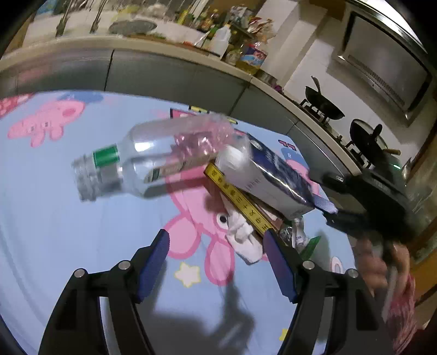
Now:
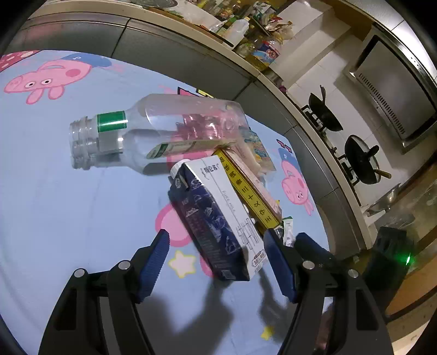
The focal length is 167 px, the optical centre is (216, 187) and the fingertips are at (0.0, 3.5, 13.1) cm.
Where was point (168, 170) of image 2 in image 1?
[167, 191]
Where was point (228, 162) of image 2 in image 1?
[220, 174]
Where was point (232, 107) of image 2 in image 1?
[220, 119]
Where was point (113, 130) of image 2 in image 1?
[109, 163]
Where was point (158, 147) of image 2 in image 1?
[151, 172]
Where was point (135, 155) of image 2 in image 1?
[135, 181]
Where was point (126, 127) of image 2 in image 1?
[119, 159]
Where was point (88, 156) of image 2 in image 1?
[92, 189]
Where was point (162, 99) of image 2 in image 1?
[148, 128]
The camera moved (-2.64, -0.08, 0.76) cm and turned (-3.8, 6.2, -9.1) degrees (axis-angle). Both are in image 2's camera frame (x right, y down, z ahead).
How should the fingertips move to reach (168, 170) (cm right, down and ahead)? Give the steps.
Same point in image 1: (167, 191)
Lens distortion: small
Corrected for the turn = (167, 191) rotated by (3.8, -6.2, 9.1) degrees = (147, 170)
Parallax in x = 147 - 168 = -21 px
Pixels from centre = 147 - 216 = -69 px
Depth = (focal length · move right - pixels from centre · move ahead) / parallax = (167 · (-2.64) - (-69) · 0.76) / (-21) = (-440.88 - (-52.44)) / (-21) = -388.44 / (-21) = 18.5 cm
Right of the camera ≈ -5.5 cm
Down from the camera ≈ -1.9 cm
From the fingertips = (right, down, depth) - fingertips = (-5.5, -1.9, 18.5) - (0.0, 3.5, 13.1) = (-5.5, -5.4, 5.4) cm
Would closing now pinch that exact spot? no
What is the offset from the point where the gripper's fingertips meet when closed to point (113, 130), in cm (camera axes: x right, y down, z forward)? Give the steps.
Same point in image 1: (109, 163)
Lens distortion: noticeable, but triangulation still works here
Corrected for the turn = (109, 163) rotated by (3.8, -6.2, 9.1) degrees = (86, 129)
Parallax in x = 86 - 113 = -27 px
Pixels from centre = 86 - 216 = -130 px
Depth = (focal length · move right - pixels from centre · move ahead) / parallax = (167 · (-2.64) - (-130) · 0.76) / (-27) = (-440.88 - (-98.8)) / (-27) = -342.08 / (-27) = 12.7 cm
Right of the camera ≈ -9.5 cm
Down from the camera ≈ -5.3 cm
From the fingertips = (right, down, depth) - fingertips = (-9.5, -5.3, 12.7) - (0.0, 3.5, 13.1) = (-9.5, -8.8, -0.4) cm
Would closing now pinch that exact spot? no
